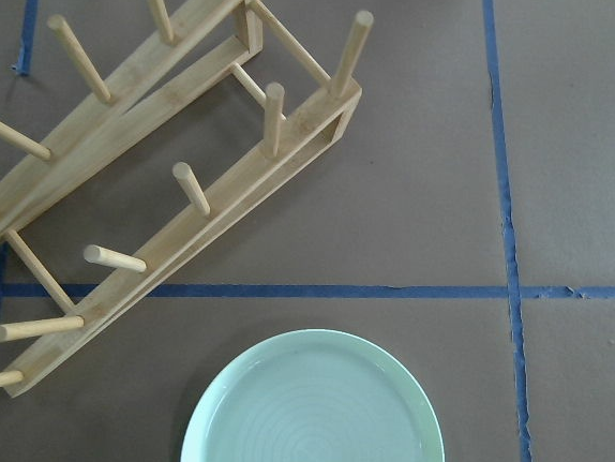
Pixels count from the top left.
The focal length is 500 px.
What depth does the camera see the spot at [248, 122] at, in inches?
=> Roughly 16.2 inches
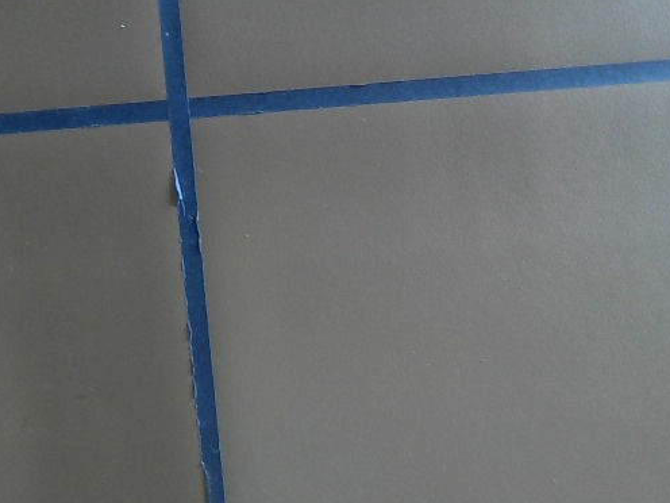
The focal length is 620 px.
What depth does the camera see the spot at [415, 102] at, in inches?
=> Roughly 12.0 inches
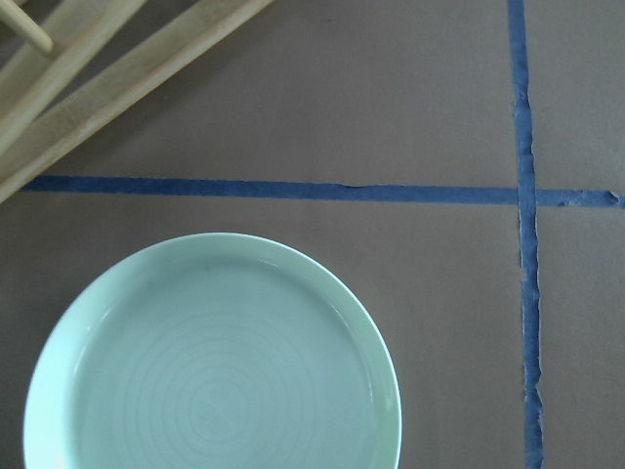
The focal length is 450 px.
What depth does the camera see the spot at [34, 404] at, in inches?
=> Roughly 8.7 inches
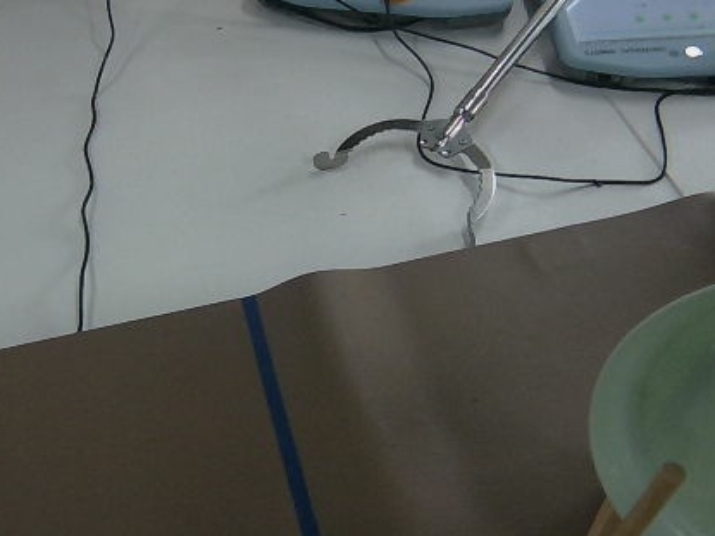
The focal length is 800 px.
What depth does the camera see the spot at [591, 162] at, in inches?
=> Roughly 30.5 inches
